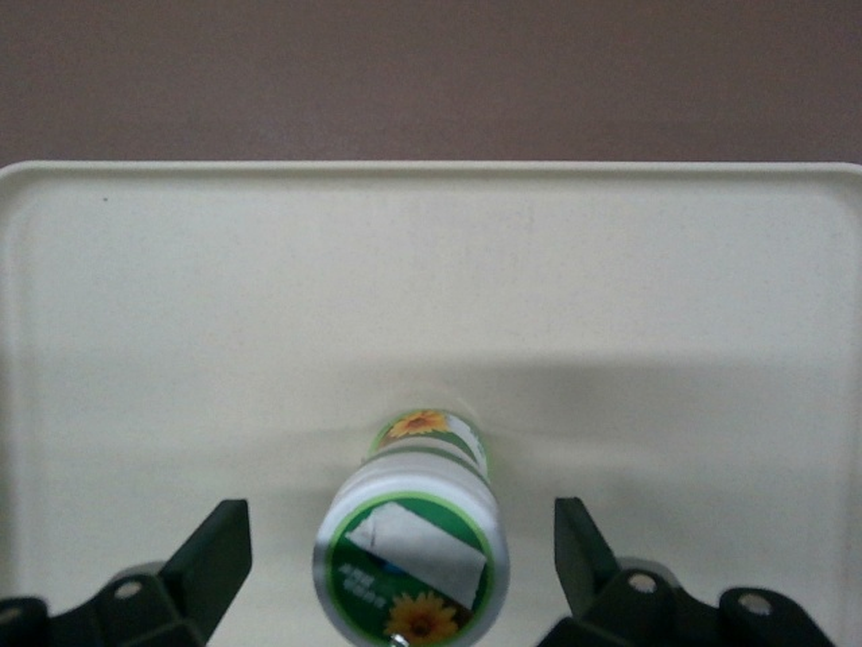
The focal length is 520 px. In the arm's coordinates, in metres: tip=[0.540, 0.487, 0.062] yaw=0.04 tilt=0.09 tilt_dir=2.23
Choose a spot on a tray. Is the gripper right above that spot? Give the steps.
Tray: pixel (163, 337)
Spot straight below the gripper: (404, 502)
Gap right in the image ≈ -0.112 m
Gap up in the image ≈ 0.046 m
Image right, in the arm's axes = (cos(yaw), sin(yaw)) = (cos(0.04), sin(0.04)) = (0.999, 0.040)
Image up, in the arm's axes = (-sin(yaw), cos(yaw)) = (-0.040, 0.999)
Move = gap right × image right + gap up × image up = -0.112 × (0.999, 0.040) + 0.046 × (-0.040, 0.999) = (-0.114, 0.041) m
New position = tip + move = (0.540, 0.487) + (-0.114, 0.041) = (0.426, 0.528) m
Distance to move = √((-0.114)² + 0.041²) = 0.121 m
Lined up (within 0.02 m)? 0.121 ≥ 0.02, so no
